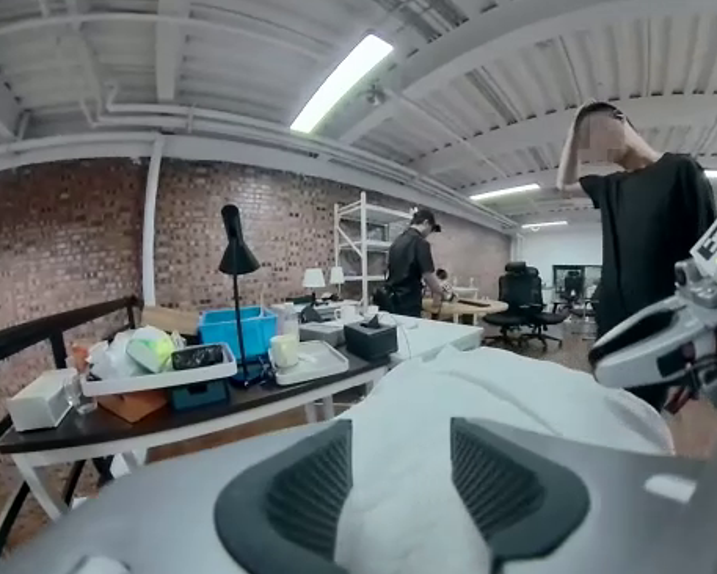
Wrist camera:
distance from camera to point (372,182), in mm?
approximately 3508 mm

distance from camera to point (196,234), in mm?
approximately 2296 mm

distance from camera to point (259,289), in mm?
approximately 2669 mm

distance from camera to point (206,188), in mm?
approximately 2329 mm

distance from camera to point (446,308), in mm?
approximately 1935 mm

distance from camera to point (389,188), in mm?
approximately 3709 mm

